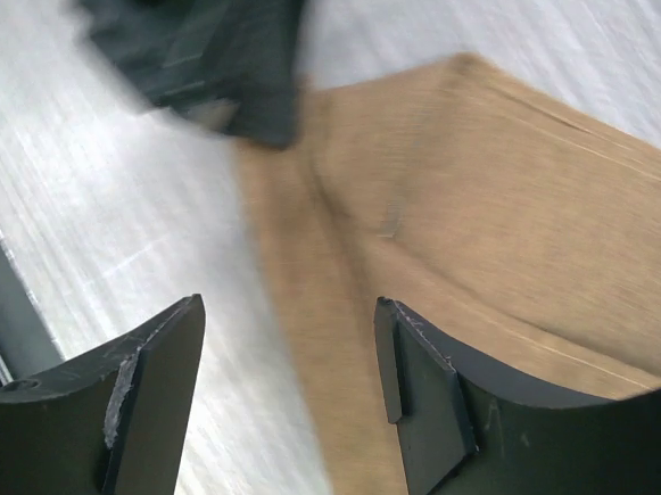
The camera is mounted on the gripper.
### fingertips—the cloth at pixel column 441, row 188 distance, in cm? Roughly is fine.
The cloth is 14 centimetres away.

